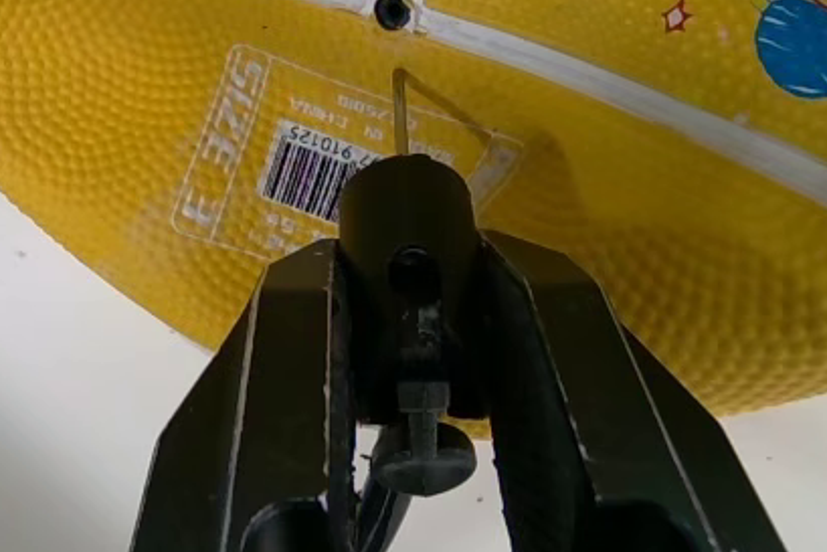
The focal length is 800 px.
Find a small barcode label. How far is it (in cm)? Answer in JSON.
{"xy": [310, 168], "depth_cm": 12.5}
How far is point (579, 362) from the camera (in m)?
0.07
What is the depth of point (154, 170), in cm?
12.7
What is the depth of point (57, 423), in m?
0.19
